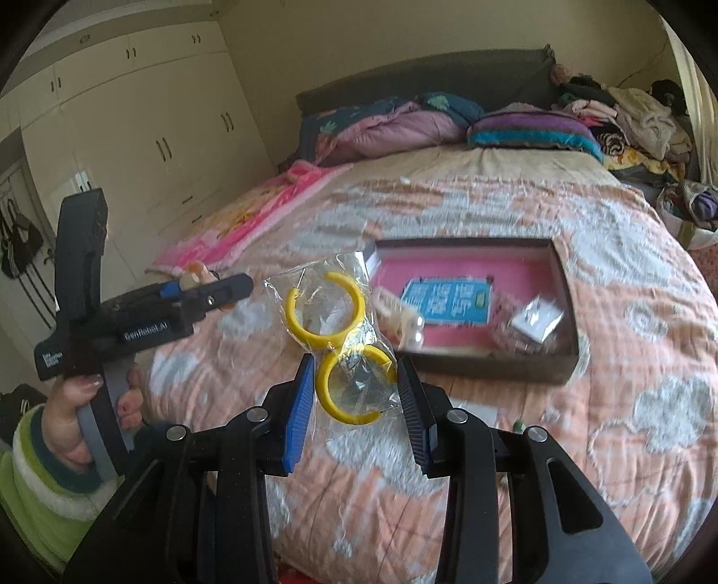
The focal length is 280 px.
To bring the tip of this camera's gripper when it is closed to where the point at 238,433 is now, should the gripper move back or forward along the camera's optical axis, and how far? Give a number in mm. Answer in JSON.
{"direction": "back", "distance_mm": 61}

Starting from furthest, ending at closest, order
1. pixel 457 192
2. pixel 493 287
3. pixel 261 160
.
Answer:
pixel 261 160 → pixel 457 192 → pixel 493 287

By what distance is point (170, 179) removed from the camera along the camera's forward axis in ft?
6.013

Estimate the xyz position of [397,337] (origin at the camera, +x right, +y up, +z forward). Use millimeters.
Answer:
(45, -48, 301)

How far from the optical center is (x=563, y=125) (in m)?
0.743

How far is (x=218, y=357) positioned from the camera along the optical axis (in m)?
0.397

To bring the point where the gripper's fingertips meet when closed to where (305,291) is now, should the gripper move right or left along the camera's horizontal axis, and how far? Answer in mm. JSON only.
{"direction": "left", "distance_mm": 26}

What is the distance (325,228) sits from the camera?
2.187ft

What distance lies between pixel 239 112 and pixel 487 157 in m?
2.659

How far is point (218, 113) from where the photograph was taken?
2077mm

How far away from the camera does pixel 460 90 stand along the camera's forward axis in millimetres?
1460

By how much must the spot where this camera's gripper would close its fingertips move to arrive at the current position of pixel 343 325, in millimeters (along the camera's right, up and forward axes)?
(-7, 22, 0)

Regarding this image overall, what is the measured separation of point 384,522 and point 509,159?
1.064 m

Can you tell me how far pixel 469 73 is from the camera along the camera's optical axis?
1356 mm

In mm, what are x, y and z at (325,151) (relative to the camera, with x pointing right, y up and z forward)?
(-166, 753, 1309)

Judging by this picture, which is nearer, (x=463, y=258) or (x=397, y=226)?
(x=463, y=258)

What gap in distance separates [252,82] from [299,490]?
3270mm

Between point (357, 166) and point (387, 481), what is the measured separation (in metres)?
1.328

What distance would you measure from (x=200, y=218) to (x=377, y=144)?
180.4 centimetres

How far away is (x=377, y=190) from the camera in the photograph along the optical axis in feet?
2.576

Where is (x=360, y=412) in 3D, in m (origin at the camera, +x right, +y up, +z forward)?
(0.002, -0.056, 0.121)

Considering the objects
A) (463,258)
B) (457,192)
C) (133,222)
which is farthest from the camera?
(133,222)

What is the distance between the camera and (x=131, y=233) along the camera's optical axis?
5.304ft

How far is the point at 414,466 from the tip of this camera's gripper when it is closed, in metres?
0.150

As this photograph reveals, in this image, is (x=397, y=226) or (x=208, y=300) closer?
(x=208, y=300)

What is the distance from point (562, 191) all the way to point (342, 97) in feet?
6.711

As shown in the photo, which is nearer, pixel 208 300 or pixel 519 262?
pixel 208 300
